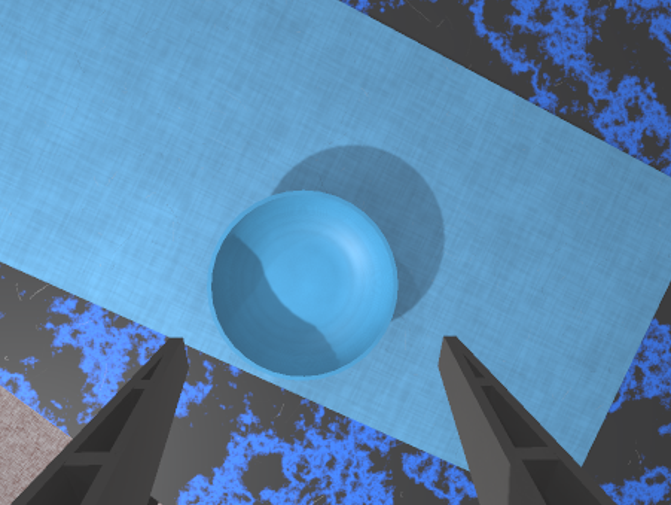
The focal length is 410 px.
**Question:** Point [624, 63] — depth? Report lengths in m. Answer in JSON.
**Answer:** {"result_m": 0.340}

**Question:** depth from camera for point [467, 119]
Report lengths in m. Answer in JSON.
**Answer:** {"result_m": 0.328}

**Question:** What distance is point [331, 39] from the camera at? Report lengths in m. Answer in JSON.
**Answer:** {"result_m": 0.314}

**Question:** Is point [503, 315] more distant from the camera than 0.2 m? Answer in JSON.
**Answer:** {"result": true}

**Question:** Can you estimate how far point [369, 46] is from point [591, 422]? Report lengths in m. Answer in JSON.
**Answer:** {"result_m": 0.353}

**Question:** Need depth of the bowl at [302, 285] from the camera. Report lengths in m. Answer in JSON.
**Answer:** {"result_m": 0.317}

**Question:** Guess how far point [560, 33] is from the lens. Report lengths in m. Answer in JSON.
**Answer:** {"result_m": 0.334}

**Question:** How far is the bowl at [302, 285] away from point [467, 119]? Report lengths in m. Answer in JSON.
**Answer:** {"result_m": 0.184}

